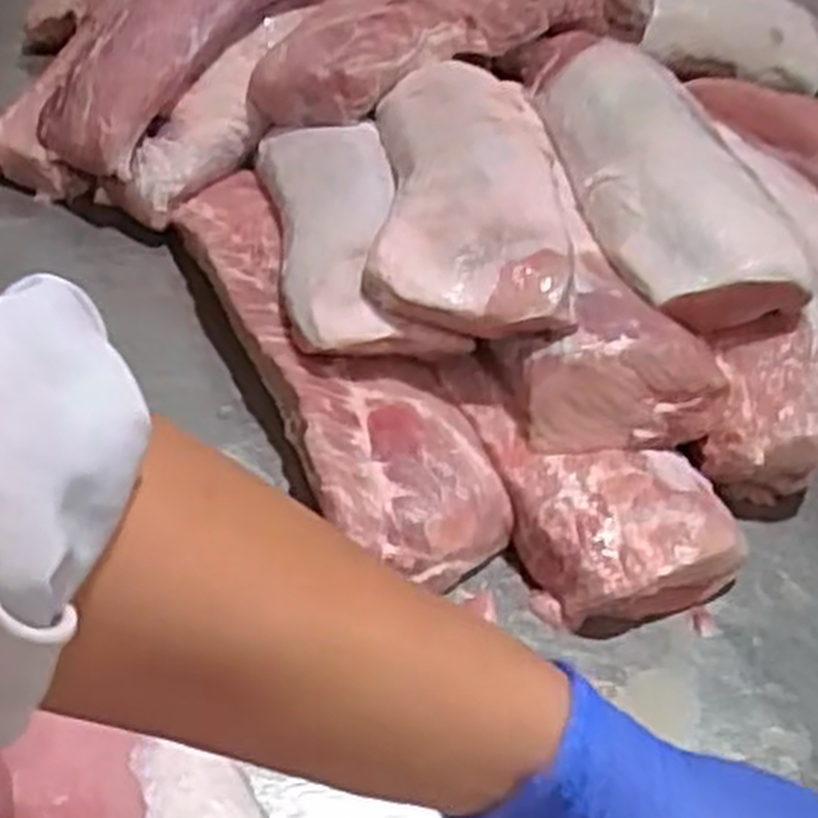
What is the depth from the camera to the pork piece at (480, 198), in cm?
80.0
